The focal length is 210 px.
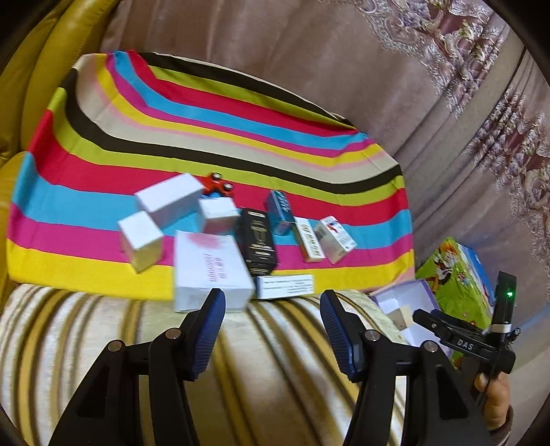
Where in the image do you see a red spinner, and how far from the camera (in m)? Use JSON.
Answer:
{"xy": [216, 183], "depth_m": 0.286}

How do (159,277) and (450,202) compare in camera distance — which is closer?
(159,277)

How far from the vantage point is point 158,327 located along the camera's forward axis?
13.4cm

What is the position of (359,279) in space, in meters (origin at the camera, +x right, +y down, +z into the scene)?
(0.158, 0.075, 0.352)

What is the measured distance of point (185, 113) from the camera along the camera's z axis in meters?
0.458

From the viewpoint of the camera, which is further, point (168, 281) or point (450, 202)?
point (450, 202)

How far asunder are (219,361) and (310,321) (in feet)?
0.326

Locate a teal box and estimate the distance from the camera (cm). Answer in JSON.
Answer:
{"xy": [279, 211], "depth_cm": 31.4}

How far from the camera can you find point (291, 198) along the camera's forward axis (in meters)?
0.411

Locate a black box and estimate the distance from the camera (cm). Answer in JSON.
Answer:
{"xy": [258, 241], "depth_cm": 24.4}

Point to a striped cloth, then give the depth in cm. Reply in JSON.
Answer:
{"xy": [212, 113], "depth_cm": 50.9}

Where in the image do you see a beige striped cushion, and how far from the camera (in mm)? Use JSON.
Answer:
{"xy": [275, 360], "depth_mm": 138}

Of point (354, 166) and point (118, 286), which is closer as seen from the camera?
point (118, 286)

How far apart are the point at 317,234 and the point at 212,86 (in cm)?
52.4

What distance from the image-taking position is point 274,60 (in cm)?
47.2

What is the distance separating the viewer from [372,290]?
1.152 ft

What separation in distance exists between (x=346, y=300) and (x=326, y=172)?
1.414ft

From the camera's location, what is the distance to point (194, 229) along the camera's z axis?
262mm

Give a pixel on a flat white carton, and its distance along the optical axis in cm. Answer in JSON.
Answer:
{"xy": [285, 285], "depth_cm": 22.5}

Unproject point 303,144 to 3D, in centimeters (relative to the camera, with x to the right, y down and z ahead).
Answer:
(10.0, -29.6, 62.2)

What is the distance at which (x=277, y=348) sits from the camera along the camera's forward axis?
0.149 metres

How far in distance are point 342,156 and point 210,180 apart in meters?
0.500

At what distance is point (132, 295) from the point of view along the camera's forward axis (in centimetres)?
17.5
